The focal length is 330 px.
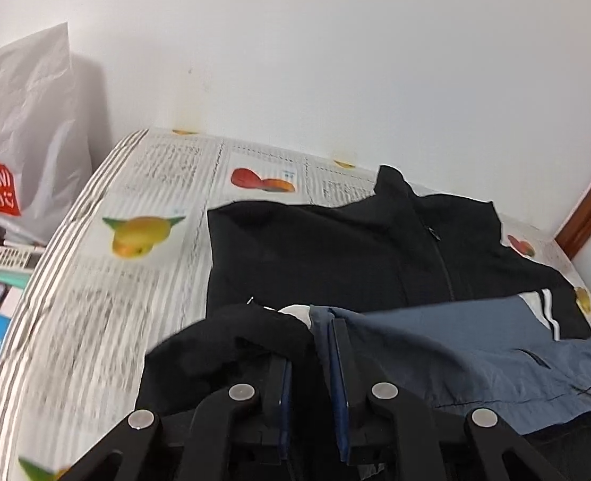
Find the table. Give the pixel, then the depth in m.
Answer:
(112,301), 0.228 m

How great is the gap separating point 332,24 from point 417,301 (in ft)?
1.165

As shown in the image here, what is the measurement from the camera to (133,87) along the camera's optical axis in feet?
1.281

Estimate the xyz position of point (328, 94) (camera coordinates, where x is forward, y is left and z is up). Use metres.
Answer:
(0.423, -0.044, 0.205)

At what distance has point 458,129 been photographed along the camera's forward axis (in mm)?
458

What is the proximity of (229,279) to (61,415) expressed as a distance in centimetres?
17.1

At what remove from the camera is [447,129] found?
1.504ft

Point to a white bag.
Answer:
[23,140]

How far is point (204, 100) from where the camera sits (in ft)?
1.370

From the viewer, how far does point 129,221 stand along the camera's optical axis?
0.956 feet

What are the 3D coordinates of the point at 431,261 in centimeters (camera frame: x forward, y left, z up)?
(35.3, -15.8, -2.5)

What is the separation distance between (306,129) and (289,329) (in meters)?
0.403

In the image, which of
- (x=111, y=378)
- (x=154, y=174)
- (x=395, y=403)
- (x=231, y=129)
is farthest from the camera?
(x=231, y=129)

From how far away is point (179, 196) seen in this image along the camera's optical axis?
33.6 centimetres

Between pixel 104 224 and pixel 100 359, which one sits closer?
pixel 100 359

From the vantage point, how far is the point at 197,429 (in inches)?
2.44

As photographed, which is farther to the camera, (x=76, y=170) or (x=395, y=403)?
(x=76, y=170)

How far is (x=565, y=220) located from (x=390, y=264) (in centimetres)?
63.2

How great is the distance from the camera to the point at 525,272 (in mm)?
398
